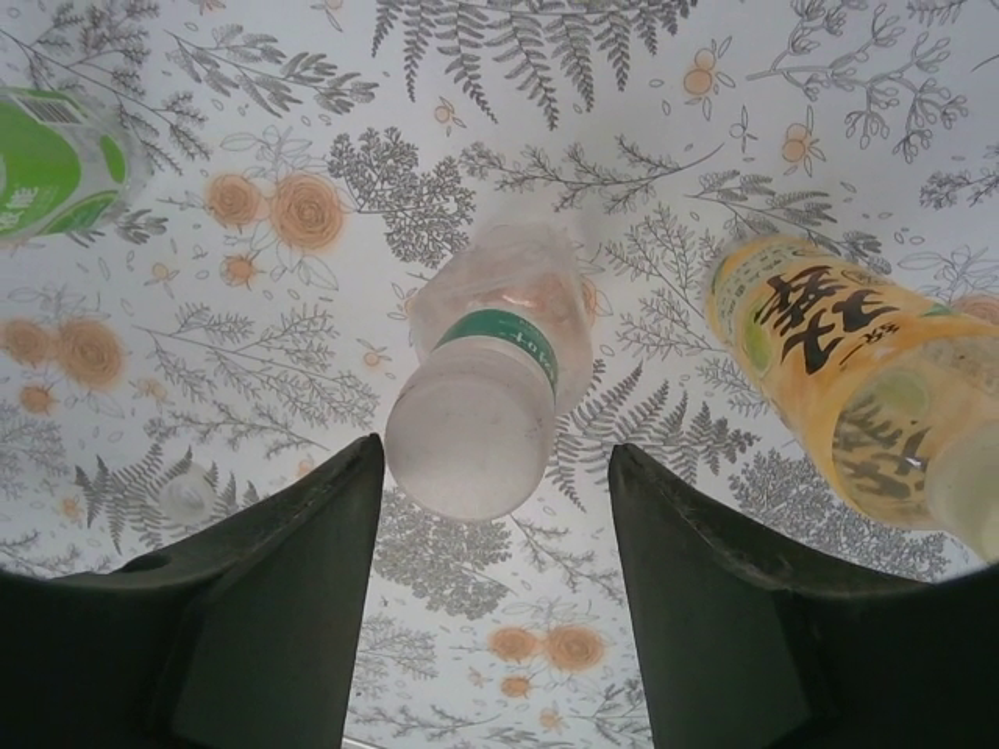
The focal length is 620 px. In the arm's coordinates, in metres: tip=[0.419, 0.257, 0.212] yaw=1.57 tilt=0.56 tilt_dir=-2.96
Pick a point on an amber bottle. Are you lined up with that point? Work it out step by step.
Amber bottle: pixel (828, 367)
Going straight down, the gripper lands at: (495, 450)
Offset right in the picture ~ 0.092 m
Offset up in the picture ~ 0.011 m
Picture right, in the arm's axes = (cos(yaw), sin(yaw)) = (cos(1.57), sin(1.57)) = (0.001, 1.000)
Picture up, in the arm's axes = (-sin(yaw), cos(yaw)) = (-1.000, 0.001)
Move = offset right * picture right + offset up * picture up = 0.092 * (0.001, 1.000) + 0.011 * (-1.000, 0.001) = (-0.011, 0.092) m
Target = tip + move = (0.419, 0.257) + (-0.011, 0.092) = (0.408, 0.349) m
Distance to move = sqrt((-0.011)**2 + 0.092**2) = 0.093 m
Lined up (within 0.02 m)? 0.093 >= 0.02, so no
